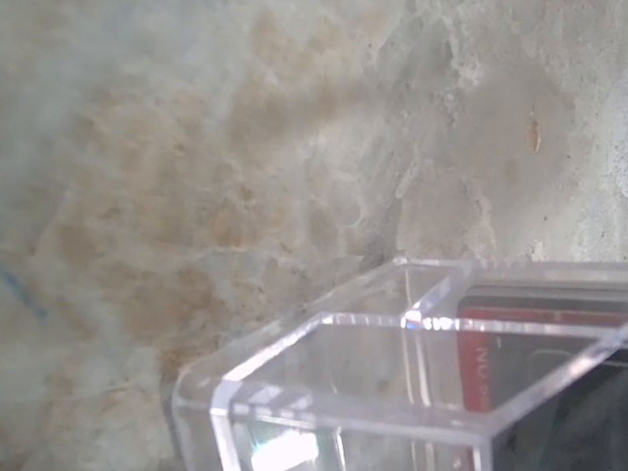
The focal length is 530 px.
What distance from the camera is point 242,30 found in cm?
9.0

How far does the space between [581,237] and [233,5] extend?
160 mm

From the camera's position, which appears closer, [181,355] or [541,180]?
[181,355]

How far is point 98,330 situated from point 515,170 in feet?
0.411

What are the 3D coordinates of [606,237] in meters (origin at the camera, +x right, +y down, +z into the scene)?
(0.121, 0.002, 0.213)

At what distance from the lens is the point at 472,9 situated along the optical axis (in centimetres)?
13.4

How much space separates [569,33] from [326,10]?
0.108m

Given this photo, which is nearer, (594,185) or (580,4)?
(580,4)

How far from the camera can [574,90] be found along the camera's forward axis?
178 mm

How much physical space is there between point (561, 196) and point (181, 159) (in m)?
0.143

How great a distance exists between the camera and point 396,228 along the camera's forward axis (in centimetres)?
12.1

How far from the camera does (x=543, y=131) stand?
0.545 ft

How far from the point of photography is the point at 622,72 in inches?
8.12

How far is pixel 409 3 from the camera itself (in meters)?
0.117

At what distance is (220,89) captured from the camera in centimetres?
8.8

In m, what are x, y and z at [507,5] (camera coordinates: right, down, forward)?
(0.052, -0.056, 0.145)

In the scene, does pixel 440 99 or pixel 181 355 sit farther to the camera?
pixel 440 99

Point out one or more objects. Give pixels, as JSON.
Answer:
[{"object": "clear acrylic stand", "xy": [340, 445]}]
